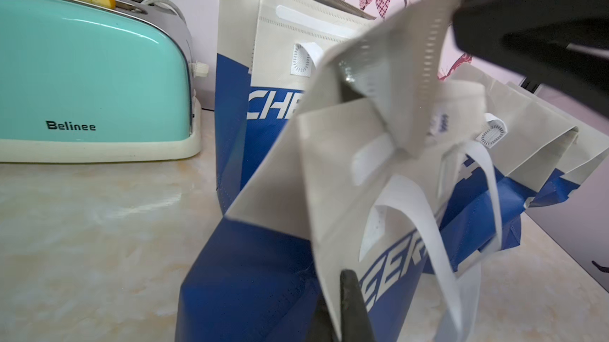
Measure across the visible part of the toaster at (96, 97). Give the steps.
Physical size ≈ 18.4 cm
Edges: (96, 5), (96, 161)
Size in the image = 161 - 5 = 156 px
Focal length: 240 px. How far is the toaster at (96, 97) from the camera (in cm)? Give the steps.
Depth = focal length · physical size / size in the image = 240 · 18.4 / 156 = 28.3 cm
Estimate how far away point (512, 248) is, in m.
0.49
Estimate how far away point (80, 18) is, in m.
0.26
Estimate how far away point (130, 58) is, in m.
0.29
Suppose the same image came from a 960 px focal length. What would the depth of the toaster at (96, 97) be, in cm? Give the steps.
Depth = focal length · physical size / size in the image = 960 · 18.4 / 156 = 113.2 cm
